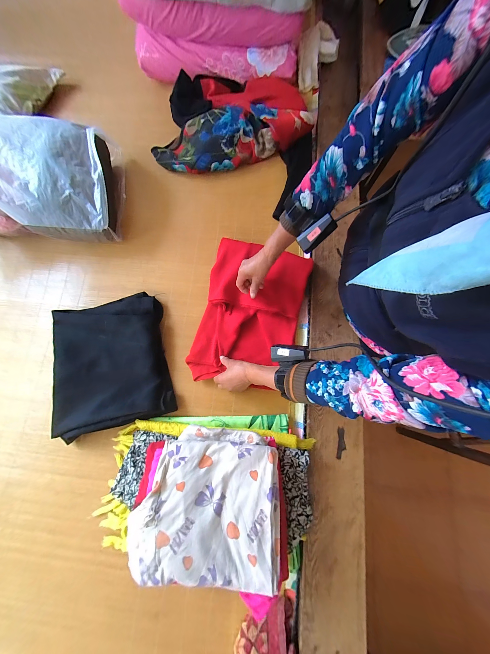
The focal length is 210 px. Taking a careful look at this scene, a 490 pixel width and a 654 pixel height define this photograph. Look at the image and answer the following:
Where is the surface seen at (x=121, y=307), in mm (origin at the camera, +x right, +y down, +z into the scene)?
(-332, -51, 554)

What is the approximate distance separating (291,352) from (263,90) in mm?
832

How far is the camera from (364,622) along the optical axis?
0.409 m

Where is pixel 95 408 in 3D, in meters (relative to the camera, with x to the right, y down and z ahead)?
(-0.364, 0.198, 0.504)

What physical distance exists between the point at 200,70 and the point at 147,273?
74.6 centimetres

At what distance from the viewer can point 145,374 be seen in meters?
0.528

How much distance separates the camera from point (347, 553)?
1.442ft

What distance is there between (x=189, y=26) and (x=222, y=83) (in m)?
0.144

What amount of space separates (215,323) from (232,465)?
32.6 cm

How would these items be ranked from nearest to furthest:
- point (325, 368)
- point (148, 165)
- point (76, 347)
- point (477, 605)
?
point (325, 368)
point (76, 347)
point (148, 165)
point (477, 605)

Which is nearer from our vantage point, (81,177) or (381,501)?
(81,177)

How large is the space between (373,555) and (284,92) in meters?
2.262

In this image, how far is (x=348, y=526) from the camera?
0.451m

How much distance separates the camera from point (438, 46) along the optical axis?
19.0cm

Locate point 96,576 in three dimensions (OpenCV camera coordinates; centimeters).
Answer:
(-33.6, 56.5, 46.9)

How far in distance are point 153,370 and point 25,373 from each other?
373mm

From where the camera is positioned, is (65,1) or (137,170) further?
(65,1)

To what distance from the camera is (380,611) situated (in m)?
1.022

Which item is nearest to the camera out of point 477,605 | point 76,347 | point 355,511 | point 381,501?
point 355,511

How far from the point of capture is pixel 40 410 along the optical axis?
55.2 centimetres

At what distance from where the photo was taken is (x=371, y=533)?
1.333 metres

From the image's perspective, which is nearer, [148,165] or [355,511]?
[355,511]

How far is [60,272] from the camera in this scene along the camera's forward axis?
0.632 metres
